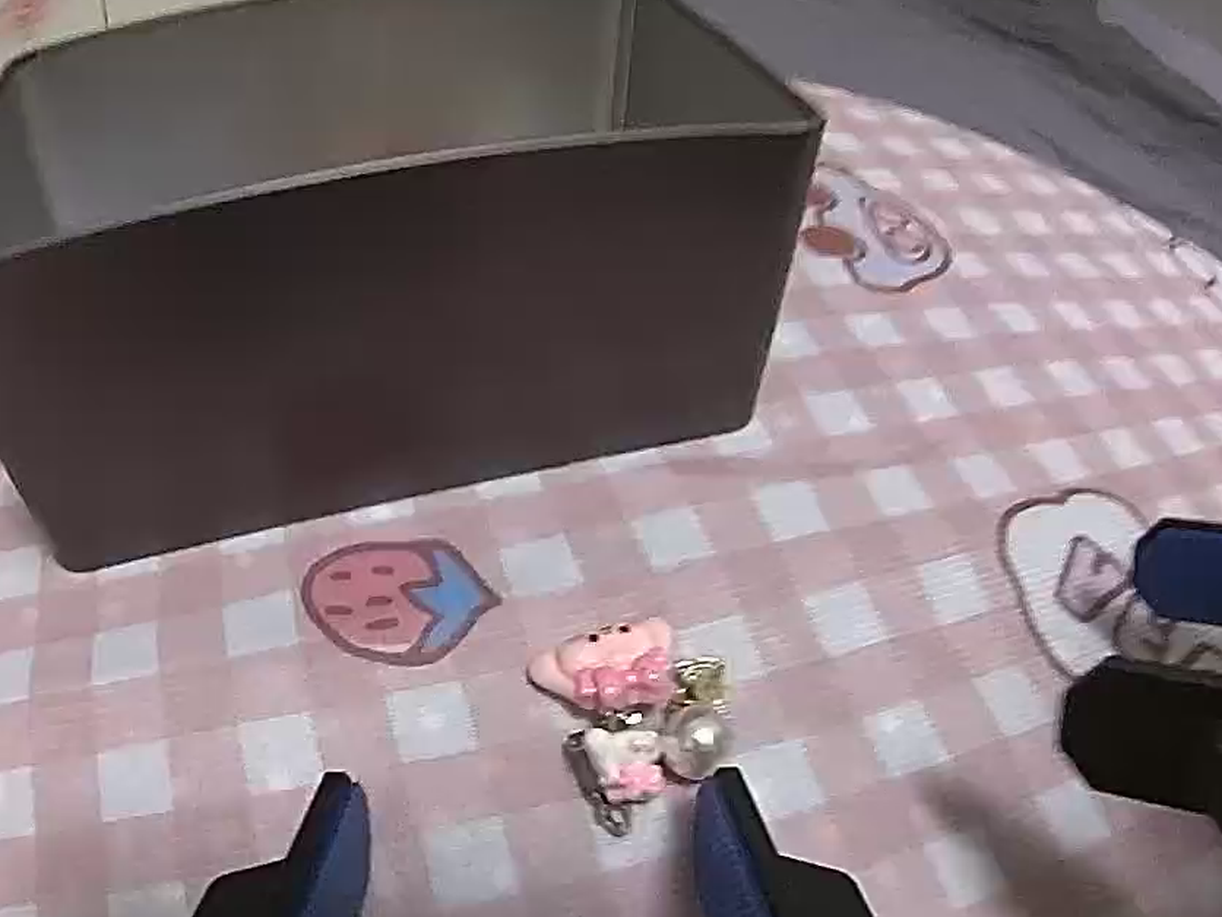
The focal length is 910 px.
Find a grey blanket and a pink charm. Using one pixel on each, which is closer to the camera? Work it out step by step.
Grey blanket: at (952, 16), depth ≈ 90.9 cm
Pink charm: at (611, 670), depth ≈ 13.8 cm
Depths: 13.8 < 90.9
Closer: pink charm
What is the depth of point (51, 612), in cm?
14.4
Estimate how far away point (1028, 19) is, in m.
0.945
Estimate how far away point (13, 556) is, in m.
0.151
